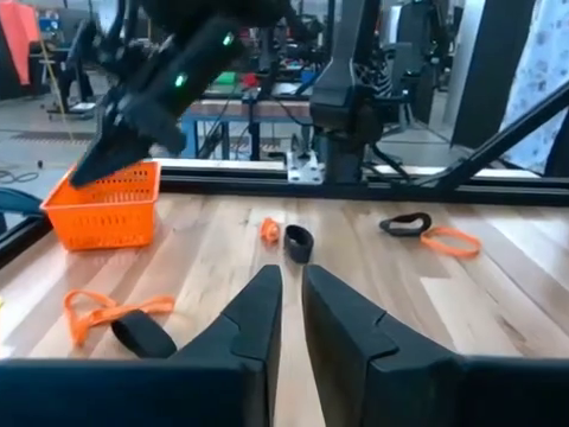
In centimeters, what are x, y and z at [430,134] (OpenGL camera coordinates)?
(162.5, 88.0, -439.4)

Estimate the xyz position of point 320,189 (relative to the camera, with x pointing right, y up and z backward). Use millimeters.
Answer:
(51, 35, -560)

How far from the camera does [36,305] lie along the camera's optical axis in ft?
1.012

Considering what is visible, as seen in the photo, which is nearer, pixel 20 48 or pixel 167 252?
pixel 167 252

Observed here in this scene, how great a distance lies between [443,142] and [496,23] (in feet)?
3.732

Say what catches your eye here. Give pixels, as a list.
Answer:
- dark band [144,336]
- orange rubber band [109,313]

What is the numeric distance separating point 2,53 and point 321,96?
5.717 meters

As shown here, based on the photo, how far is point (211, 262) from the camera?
1.271 ft

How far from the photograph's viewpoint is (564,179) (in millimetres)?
611

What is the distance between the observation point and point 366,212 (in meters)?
0.521

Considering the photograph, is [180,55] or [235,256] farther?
[235,256]

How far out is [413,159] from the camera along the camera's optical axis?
11.441 ft

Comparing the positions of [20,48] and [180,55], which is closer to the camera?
[180,55]

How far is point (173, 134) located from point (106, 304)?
0.154 metres

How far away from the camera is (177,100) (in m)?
0.335

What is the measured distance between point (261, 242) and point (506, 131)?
368mm

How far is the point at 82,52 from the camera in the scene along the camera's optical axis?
0.975ft

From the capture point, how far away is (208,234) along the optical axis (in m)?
0.447
